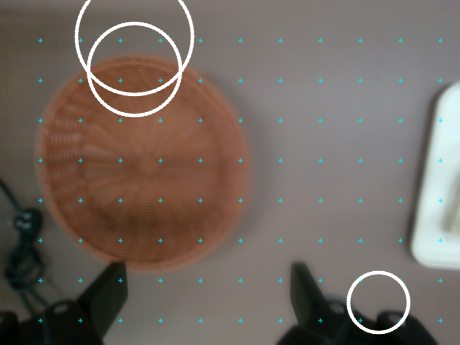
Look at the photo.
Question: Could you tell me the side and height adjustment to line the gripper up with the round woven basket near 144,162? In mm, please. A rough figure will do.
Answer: That's 114 millimeters left and 32 millimeters up.

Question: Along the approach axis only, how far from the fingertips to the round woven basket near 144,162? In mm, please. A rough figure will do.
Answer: About 250 millimeters, forward only.

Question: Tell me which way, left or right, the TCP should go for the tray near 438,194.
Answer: Right, judging by the image.

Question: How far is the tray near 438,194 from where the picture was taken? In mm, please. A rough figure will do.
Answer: Roughly 399 millimeters from the viewpoint.

